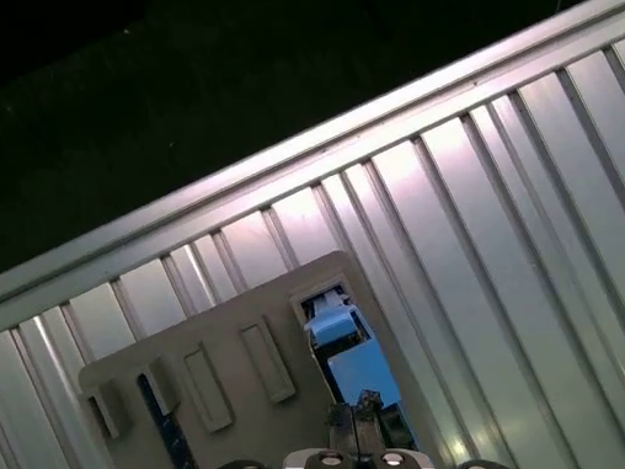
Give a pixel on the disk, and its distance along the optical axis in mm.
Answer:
(341, 352), 189 mm

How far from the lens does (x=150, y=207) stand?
13.68 inches

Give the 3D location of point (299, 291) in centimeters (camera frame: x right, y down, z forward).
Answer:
(-0.9, 3.8, 33.0)

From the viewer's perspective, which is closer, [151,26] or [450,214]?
[450,214]

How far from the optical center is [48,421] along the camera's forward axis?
0.345 meters

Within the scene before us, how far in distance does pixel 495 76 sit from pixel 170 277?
27.7 cm

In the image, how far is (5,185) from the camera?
1.156m

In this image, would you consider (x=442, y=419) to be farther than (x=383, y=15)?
No

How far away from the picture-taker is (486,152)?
35.1 cm

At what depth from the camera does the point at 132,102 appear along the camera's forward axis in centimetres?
115.8

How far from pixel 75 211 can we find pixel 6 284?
877 mm

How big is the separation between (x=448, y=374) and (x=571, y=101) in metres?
0.218

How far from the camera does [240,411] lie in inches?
13.21

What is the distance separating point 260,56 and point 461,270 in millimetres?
956

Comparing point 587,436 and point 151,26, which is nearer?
point 587,436

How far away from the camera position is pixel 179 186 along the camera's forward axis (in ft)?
3.767

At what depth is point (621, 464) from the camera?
13.56 inches

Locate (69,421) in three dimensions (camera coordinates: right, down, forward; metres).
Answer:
(-0.170, 0.131, 0.345)

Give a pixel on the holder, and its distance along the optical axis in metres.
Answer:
(223, 352), 0.337 metres
